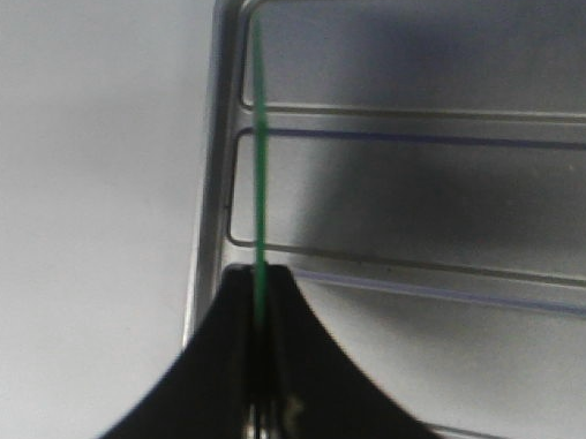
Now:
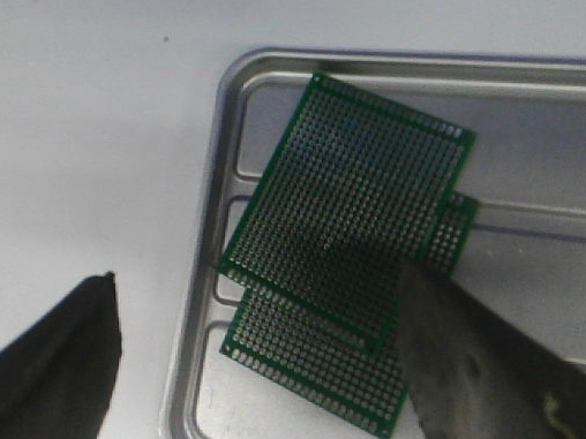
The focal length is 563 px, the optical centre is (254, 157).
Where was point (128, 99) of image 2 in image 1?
[118, 29]
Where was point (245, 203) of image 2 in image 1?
[253, 136]
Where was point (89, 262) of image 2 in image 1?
[97, 208]
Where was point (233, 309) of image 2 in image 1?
[250, 250]
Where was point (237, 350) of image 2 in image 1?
hidden
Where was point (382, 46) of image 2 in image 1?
out of view
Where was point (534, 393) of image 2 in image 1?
on the gripper
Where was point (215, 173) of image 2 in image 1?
[219, 105]
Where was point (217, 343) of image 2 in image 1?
hidden
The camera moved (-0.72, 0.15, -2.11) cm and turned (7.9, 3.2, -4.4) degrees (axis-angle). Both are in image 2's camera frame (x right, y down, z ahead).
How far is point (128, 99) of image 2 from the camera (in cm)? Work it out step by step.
Match in image 1: (118, 29)
Lens distortion: small
Without the rotation = (118, 29) rotated by (-7.9, -3.2, 4.4) degrees = (95, 96)
Shift in x = 95 - 128 = -33 px
Pixels from centre = 95 - 254 = -159 px
Depth = (focal length * move right - pixels from centre * move ahead) / shift = (563 * (-0.72) - (-159) * (-2.11)) / (-33) = (-405.36 - 335.49) / (-33) = -740.85 / (-33) = 22.4 cm
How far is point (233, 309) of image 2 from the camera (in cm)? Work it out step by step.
Match in image 1: (250, 250)
Lens distortion: small
Without the rotation = (250, 250) rotated by (-7.9, -3.2, 4.4) degrees = (207, 331)
Shift in x = 207 - 233 = -26 px
Pixels from centre = 207 - 254 = -47 px
Depth = (focal length * move right - pixels from centre * move ahead) / shift = (563 * (-0.72) - (-47) * (-2.11)) / (-26) = (-405.36 - 99.17) / (-26) = -504.53 / (-26) = 19.4 cm
